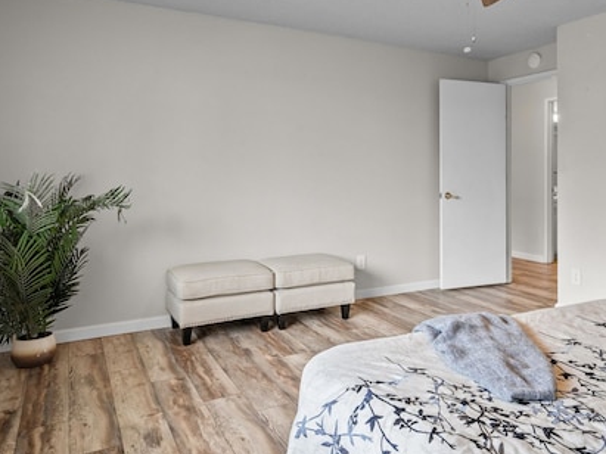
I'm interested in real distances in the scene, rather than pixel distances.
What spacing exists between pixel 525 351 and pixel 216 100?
10.4ft

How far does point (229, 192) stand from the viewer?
4.09 metres

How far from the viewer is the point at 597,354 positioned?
1486 mm

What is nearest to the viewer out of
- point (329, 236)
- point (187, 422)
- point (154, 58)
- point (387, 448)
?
point (387, 448)

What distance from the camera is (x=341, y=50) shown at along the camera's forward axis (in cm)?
438

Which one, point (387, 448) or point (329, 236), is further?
point (329, 236)

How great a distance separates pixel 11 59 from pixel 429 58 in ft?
11.4

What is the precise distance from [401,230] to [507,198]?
1259 millimetres

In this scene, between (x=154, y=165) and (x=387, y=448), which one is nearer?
(x=387, y=448)

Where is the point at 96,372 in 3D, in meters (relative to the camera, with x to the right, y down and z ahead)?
(-1.17, 0.82, 3.16)

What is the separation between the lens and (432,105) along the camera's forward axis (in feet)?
15.8

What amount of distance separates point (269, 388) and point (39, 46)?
2673 millimetres

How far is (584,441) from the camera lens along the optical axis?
102 centimetres

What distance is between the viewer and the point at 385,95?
460cm

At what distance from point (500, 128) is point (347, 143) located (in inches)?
67.5

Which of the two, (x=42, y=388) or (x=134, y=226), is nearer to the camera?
(x=42, y=388)

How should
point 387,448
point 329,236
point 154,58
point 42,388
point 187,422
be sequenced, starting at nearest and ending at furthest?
point 387,448 < point 187,422 < point 42,388 < point 154,58 < point 329,236

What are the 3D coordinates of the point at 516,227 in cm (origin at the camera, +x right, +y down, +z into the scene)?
(296, 1, 672)

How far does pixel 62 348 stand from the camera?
3.60 m

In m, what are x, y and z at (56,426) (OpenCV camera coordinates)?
(-1.09, 0.89, 2.52)

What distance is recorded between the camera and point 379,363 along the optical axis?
4.83 ft

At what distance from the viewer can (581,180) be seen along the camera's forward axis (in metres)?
3.75

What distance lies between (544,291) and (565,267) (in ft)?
3.08
